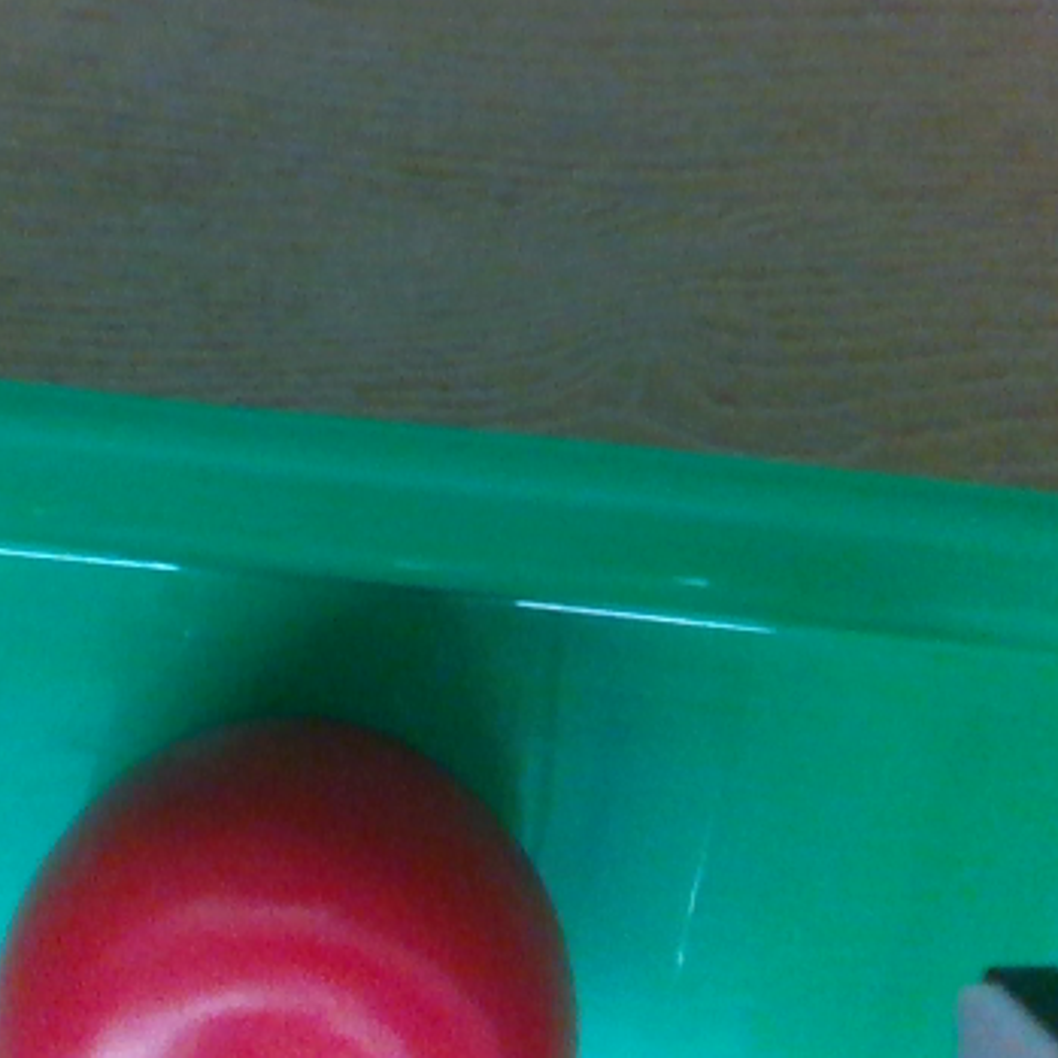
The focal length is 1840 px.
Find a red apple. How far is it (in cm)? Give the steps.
Position in the image: (286, 892)
Endpoints: (31, 889), (541, 889)
Size in the image = 541 - 31 = 510 px
True size ~ 6.7 cm
Depth = focal length * true size / size in the image = 1840 * 6.7 / 510 = 24.2 cm
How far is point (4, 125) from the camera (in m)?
0.285
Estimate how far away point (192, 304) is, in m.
0.287
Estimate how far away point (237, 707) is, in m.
0.286
